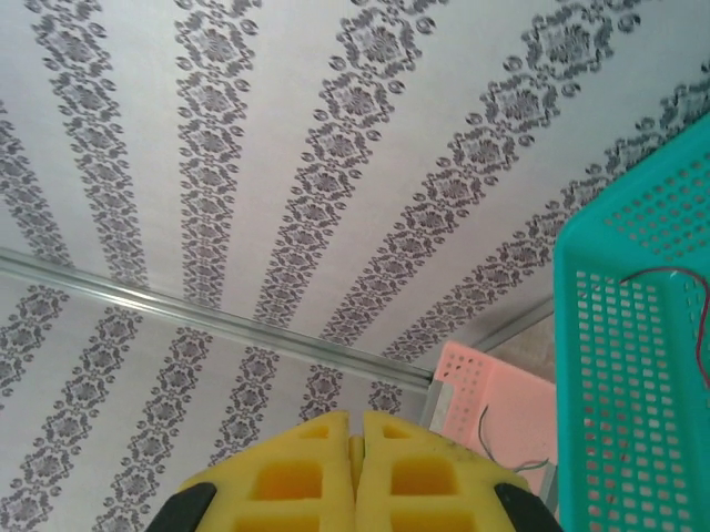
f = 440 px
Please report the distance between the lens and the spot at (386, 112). ~415 mm
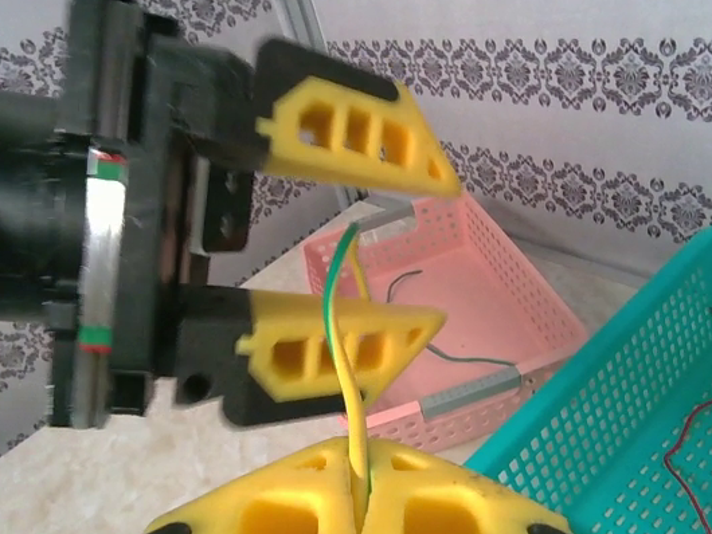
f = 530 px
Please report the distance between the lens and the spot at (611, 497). ~385 mm
